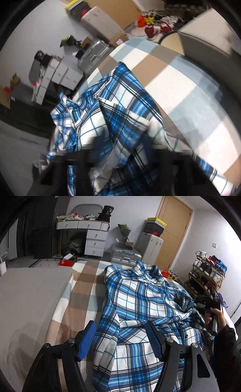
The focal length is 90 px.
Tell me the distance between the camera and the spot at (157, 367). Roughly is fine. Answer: 5 in
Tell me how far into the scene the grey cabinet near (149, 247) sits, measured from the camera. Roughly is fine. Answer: 50 in
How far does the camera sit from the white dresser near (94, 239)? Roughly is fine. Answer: 47 in
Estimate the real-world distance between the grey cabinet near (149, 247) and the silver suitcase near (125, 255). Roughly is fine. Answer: 17 in
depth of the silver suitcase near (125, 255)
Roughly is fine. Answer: 48 in
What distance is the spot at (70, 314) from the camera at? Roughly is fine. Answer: 6 in
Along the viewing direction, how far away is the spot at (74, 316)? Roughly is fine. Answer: 7 in
